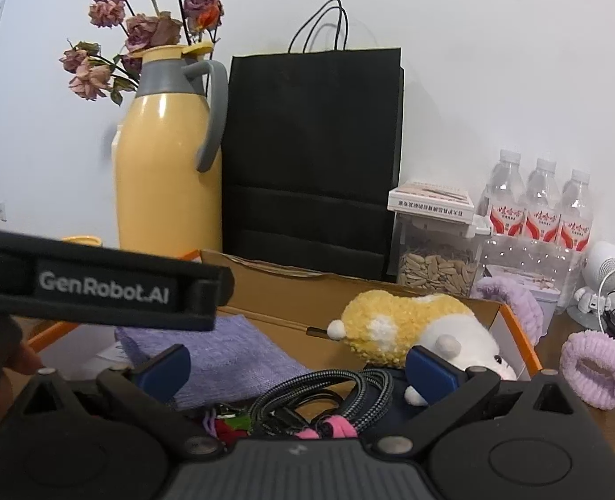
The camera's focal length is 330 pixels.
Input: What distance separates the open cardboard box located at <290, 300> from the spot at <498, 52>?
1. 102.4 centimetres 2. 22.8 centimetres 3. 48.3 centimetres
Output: 3.
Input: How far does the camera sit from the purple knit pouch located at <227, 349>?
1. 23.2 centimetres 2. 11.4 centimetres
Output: 1.
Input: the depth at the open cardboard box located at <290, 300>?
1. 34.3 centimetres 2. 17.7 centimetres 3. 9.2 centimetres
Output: 1.
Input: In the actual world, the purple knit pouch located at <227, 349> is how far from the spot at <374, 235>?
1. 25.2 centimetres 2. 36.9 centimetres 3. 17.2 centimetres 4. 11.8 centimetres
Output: 1.
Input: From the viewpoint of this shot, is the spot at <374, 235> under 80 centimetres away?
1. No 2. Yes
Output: 2.
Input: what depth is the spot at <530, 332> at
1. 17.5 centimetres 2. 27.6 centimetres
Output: 2.
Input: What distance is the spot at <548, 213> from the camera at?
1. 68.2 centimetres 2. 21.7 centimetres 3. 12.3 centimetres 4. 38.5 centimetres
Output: 4.
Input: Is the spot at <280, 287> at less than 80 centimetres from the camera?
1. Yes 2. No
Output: 1.
